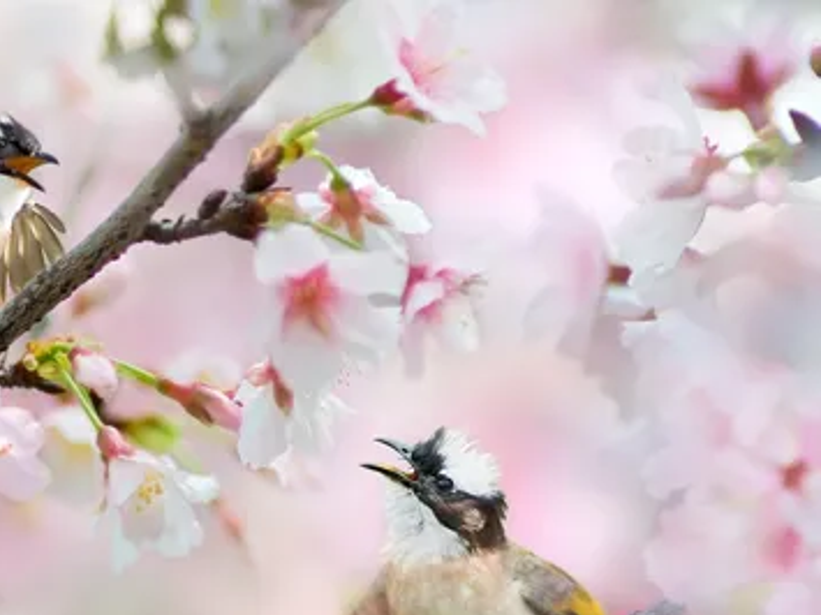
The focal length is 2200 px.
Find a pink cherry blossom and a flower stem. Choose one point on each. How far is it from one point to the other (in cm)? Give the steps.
Pink cherry blossom: pixel (324, 306), depth ~ 69.0 cm
Flower stem: pixel (322, 119), depth ~ 68.9 cm
Difference across the image ~ 5.9 cm
Depth difference = 69.0 - 68.9 = 0.1 cm
Total distance = sqrt(difference across the image**2 + depth difference**2) = sqrt(5.9**2 + 0.1**2) = 5.9 cm
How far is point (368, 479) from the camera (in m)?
0.76
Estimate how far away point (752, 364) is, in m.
0.74
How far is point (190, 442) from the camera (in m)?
0.75
